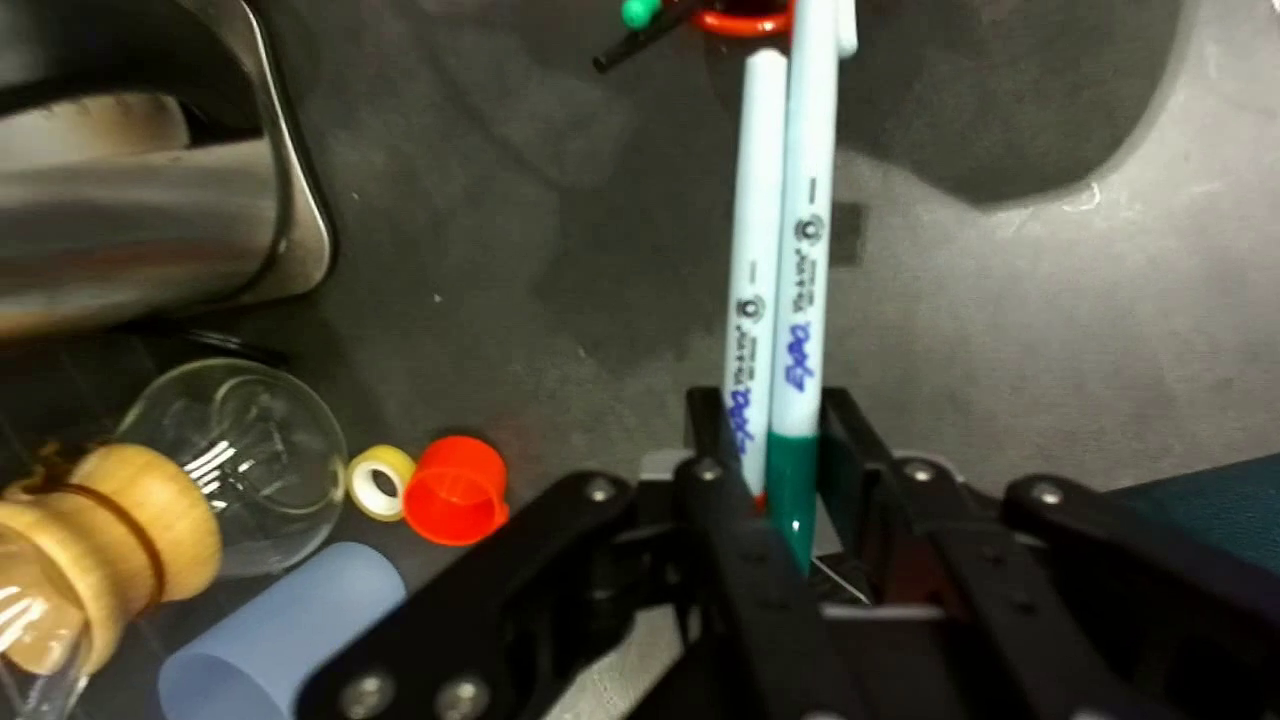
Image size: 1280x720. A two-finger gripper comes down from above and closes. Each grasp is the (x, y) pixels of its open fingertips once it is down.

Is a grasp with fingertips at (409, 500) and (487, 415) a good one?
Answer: Yes

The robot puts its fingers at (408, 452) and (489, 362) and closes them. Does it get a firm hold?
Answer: No

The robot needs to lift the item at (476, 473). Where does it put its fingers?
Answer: [[420, 431], [503, 516]]

